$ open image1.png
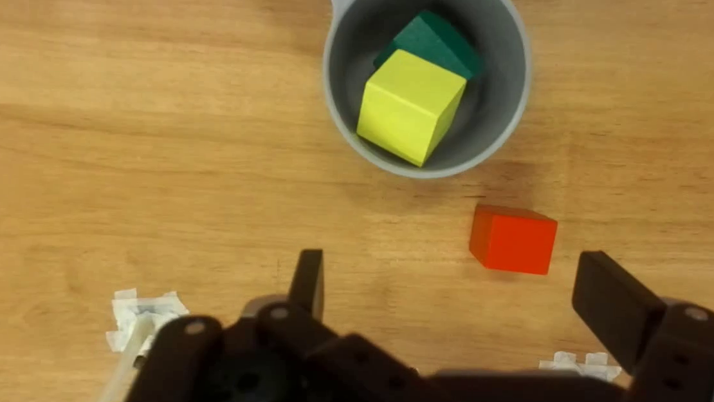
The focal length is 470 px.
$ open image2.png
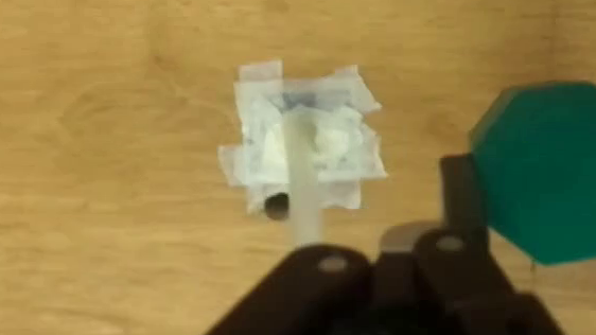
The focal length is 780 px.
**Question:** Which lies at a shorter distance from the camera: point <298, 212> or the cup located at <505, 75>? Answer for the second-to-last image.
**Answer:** The cup located at <505, 75>

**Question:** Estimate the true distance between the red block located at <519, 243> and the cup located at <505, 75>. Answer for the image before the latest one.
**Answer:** 3.1 inches

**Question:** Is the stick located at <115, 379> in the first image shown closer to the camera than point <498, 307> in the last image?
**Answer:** No

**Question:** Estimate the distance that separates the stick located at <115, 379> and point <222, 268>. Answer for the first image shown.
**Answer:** 2.9 inches

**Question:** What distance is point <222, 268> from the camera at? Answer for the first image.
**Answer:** 10.5 inches

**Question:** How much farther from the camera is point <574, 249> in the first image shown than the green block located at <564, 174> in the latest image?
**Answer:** 4.5 inches

